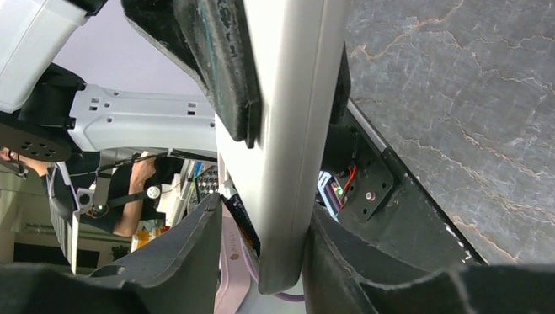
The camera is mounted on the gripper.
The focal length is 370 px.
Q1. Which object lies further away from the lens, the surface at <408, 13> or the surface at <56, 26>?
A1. the surface at <408, 13>

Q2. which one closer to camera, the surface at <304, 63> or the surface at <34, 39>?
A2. the surface at <304, 63>

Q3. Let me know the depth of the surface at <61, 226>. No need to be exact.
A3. about 72 cm

